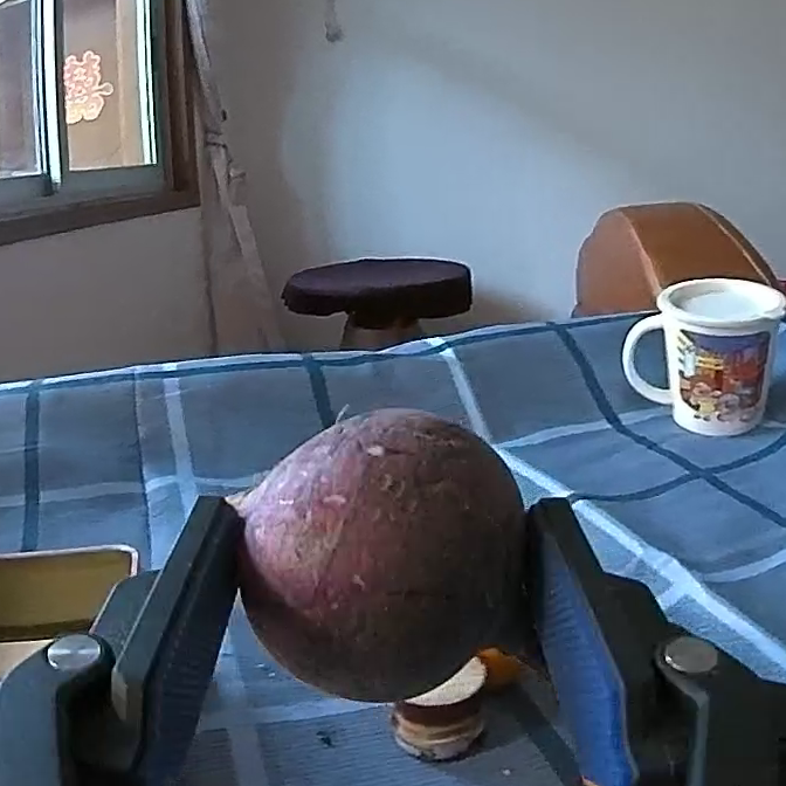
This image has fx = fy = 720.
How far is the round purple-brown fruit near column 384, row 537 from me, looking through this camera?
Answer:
~3.8 in
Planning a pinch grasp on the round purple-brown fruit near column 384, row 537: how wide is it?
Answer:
~1.8 in
